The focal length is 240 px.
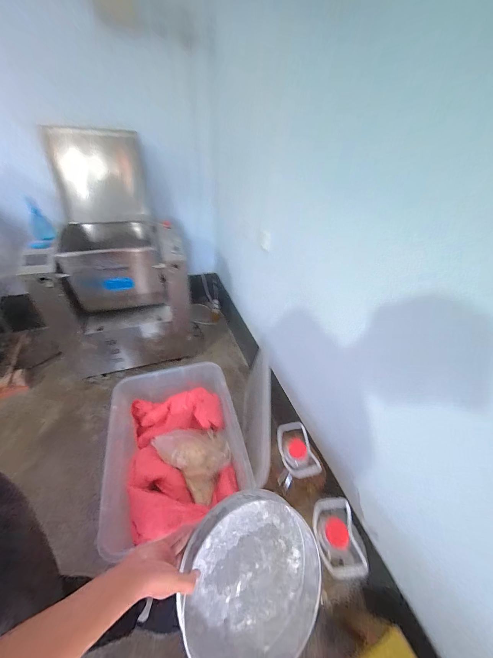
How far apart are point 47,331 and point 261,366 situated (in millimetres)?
1631

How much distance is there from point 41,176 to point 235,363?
1.679 metres

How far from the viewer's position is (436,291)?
0.791 m

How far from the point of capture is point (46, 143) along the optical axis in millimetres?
1439

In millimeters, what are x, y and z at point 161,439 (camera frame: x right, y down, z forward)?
(-378, 494, 1082)

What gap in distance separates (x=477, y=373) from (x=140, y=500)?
1.275 meters

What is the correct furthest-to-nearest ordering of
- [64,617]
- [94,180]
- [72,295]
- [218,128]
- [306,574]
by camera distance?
[94,180]
[72,295]
[218,128]
[306,574]
[64,617]

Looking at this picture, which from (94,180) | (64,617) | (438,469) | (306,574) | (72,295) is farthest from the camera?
(94,180)

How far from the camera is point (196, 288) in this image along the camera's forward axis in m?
2.271

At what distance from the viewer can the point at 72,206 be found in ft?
5.074

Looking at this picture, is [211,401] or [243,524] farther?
[211,401]

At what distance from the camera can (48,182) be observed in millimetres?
1476

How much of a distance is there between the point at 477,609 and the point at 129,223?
7.401 ft

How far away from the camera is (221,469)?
1058 millimetres

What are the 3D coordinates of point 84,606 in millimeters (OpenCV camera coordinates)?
(-242, 415, 363)

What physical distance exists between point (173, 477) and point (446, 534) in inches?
37.42

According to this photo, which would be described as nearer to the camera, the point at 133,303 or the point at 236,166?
the point at 236,166

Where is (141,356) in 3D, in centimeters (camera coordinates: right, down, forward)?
(-76.6, 20.2, 177.0)

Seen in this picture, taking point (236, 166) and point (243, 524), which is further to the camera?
point (236, 166)

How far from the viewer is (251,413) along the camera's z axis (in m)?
1.387

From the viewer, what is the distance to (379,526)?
859 mm

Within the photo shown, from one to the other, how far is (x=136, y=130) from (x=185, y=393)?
1.701 metres

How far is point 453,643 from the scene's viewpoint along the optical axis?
65.9cm
